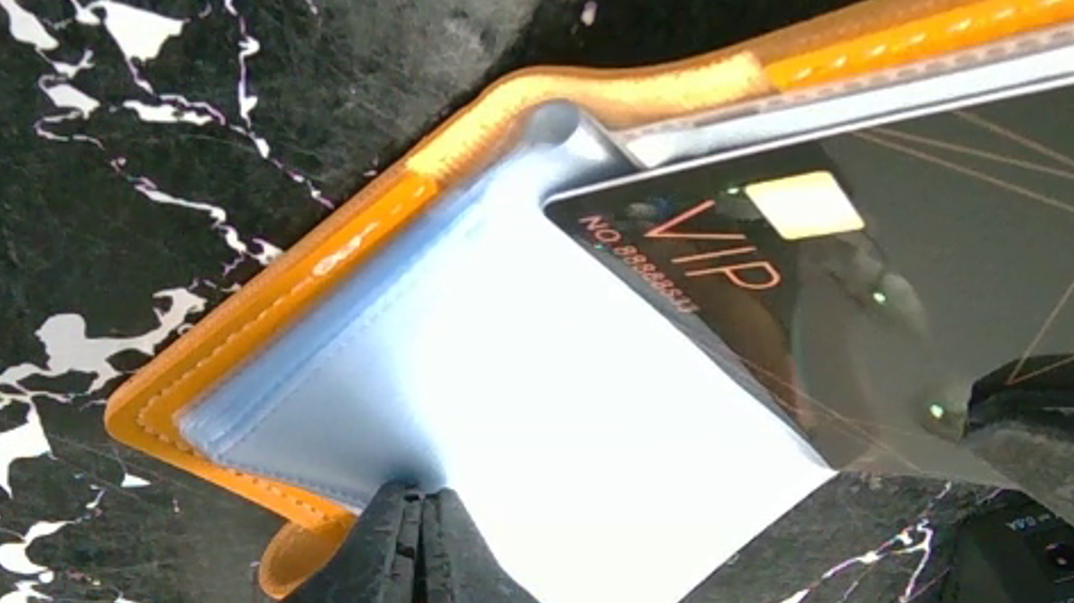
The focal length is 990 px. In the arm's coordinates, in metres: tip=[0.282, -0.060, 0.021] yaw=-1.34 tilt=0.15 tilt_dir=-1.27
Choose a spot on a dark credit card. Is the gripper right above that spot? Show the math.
Dark credit card: at (943, 265)
Where the gripper would land: (410, 462)
Gap right in the image ≈ 0.053 m
Gap up in the image ≈ 0.058 m
Image right, in the arm's axes = (cos(yaw), sin(yaw)) = (cos(-1.34), sin(-1.34)) = (0.229, -0.973)
Image up, in the arm's axes = (-sin(yaw), cos(yaw)) = (0.973, 0.229)
Move = gap right × image right + gap up × image up = 0.053 × (0.229, -0.973) + 0.058 × (0.973, 0.229) = (0.069, -0.038) m
Goal = tip + move = (0.282, -0.060) + (0.069, -0.038) = (0.351, -0.098) m
Length of the move = √(0.069² + (-0.038)²) = 0.079 m
Lined up (within 0.02 m)? 0.079 ≥ 0.02, so no
